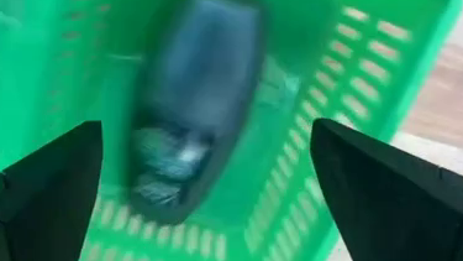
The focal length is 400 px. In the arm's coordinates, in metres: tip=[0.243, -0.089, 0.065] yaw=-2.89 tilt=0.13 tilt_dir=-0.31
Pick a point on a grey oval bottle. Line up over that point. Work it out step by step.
Grey oval bottle: at (193, 94)
Spot straight below the gripper: (221, 99)
Error right in the image ≈ -0.010 m
Error up in the image ≈ 0.002 m
Image right, in the arm's axes = (cos(yaw), sin(yaw)) = (cos(-2.89), sin(-2.89)) = (-0.969, -0.249)
Image up, in the arm's axes = (-sin(yaw), cos(yaw)) = (0.249, -0.969)
Move = error right × image right + error up × image up = -0.010 × (-0.969, -0.249) + 0.002 × (0.249, -0.969) = (0.010, 0.001) m
Goal = tip + move = (0.243, -0.089) + (0.010, 0.001) = (0.253, -0.088) m
Distance to move = √(0.010² + 0.001²) = 0.010 m
Already lined up (within 0.02 m)? 0.010 < 0.02, so yes
